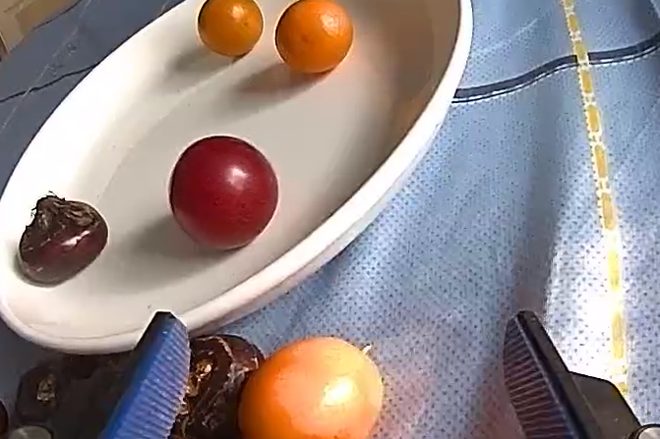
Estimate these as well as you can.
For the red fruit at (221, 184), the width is 40mm.
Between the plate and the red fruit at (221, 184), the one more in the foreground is the red fruit.
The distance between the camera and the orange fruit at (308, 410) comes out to 146mm.
